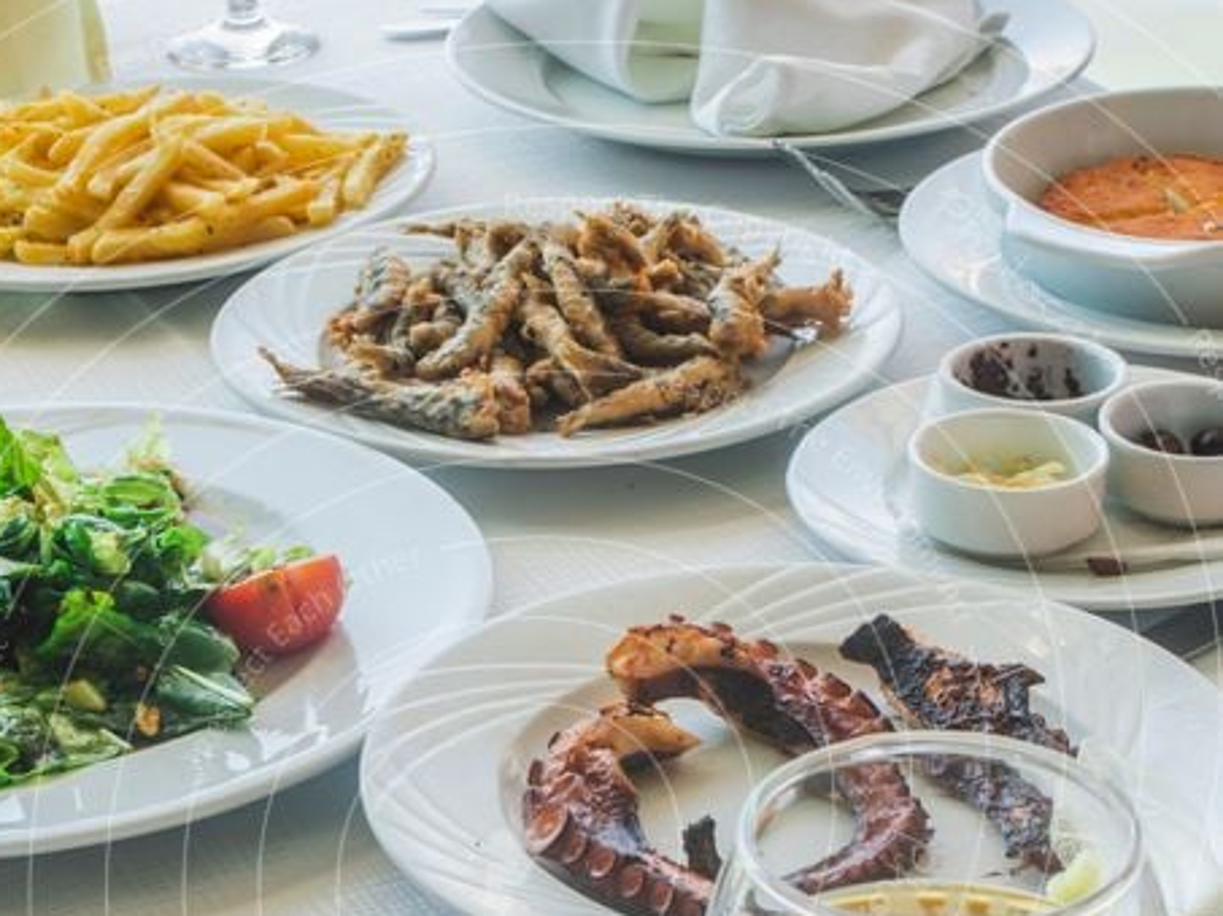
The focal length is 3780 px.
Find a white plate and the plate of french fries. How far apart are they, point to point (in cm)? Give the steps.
White plate: pixel (746, 417), depth ≈ 119.5 cm
Plate of french fries: pixel (125, 185), depth ≈ 134.4 cm
Difference in the image plane ≈ 23.5 cm
Depth difference = 134.4 - 119.5 = 14.9 cm
Distance = sqrt(difference in the image plane^2 + depth difference^2) = sqrt(23.5^2 + 14.9^2) = 27.8 cm
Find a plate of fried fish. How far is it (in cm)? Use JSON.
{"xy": [562, 333], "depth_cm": 121.5}
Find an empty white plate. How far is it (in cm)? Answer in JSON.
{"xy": [670, 131], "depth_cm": 141.9}
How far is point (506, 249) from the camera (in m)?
1.283
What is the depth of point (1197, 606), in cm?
110.6
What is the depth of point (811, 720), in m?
1.023
